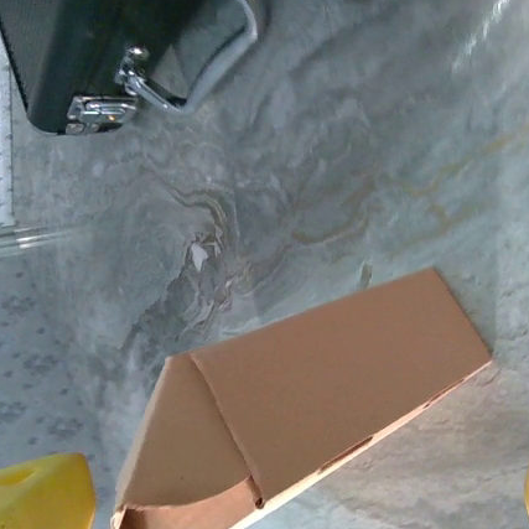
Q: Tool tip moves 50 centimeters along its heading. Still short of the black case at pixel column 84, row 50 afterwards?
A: No
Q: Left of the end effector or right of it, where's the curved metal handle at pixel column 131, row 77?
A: Left
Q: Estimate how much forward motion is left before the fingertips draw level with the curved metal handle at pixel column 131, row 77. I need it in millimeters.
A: 222 millimeters
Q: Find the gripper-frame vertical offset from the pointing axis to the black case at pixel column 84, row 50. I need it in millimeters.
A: Up 79 millimeters
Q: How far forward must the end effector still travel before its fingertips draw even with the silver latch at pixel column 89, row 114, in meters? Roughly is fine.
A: 0.25 meters
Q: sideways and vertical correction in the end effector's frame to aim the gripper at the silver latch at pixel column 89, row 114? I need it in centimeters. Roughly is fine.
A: Left 13 centimeters / up 4 centimeters
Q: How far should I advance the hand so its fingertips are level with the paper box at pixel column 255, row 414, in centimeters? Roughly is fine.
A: 3 centimeters
